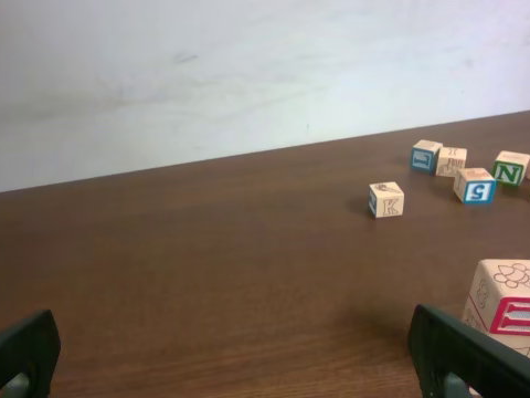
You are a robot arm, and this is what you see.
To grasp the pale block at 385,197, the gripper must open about 3.6 centimetres.
